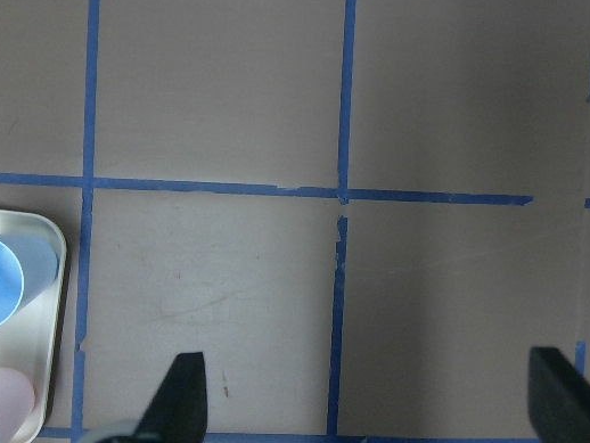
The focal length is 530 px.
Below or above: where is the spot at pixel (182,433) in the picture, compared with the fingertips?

below

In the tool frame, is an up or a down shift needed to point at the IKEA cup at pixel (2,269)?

down

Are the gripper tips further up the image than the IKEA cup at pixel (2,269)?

no

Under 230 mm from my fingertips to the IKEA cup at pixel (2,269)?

no

